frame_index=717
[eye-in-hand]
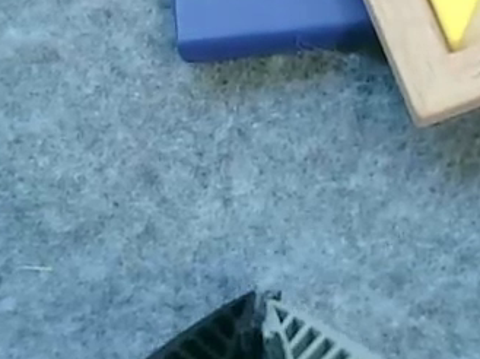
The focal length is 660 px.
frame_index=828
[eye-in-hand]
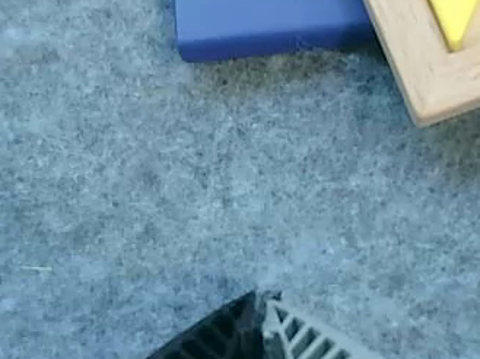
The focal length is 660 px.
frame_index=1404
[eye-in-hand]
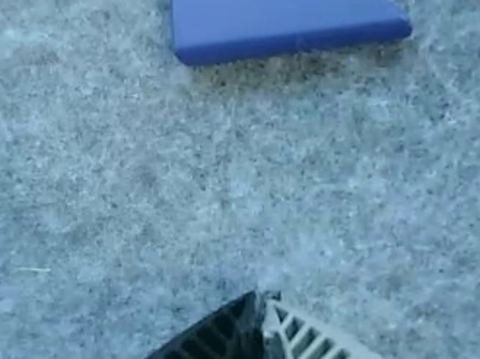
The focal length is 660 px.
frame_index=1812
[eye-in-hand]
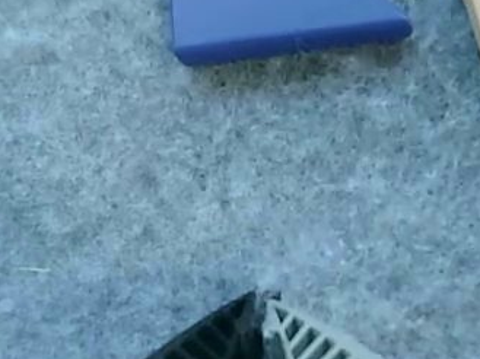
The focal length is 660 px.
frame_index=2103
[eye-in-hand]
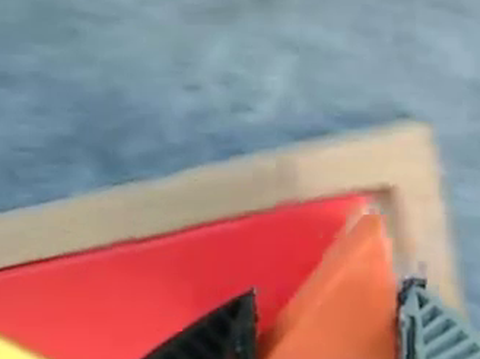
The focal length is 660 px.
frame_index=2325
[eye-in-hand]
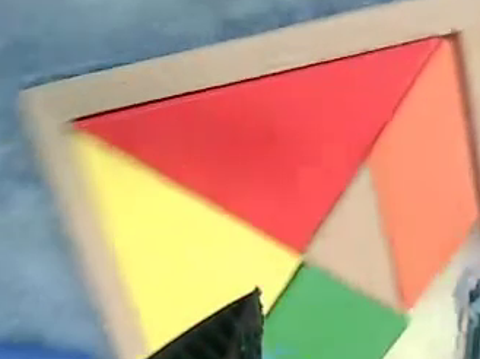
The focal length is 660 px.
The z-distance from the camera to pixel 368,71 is 6.5 inches.
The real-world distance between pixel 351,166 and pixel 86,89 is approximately 2.7 inches.
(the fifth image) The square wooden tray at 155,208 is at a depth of 5.3 inches.
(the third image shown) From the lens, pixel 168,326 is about 5.5 inches away.
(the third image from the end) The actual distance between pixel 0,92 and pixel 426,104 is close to 3.7 inches.
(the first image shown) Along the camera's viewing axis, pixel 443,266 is 4.9 inches out.
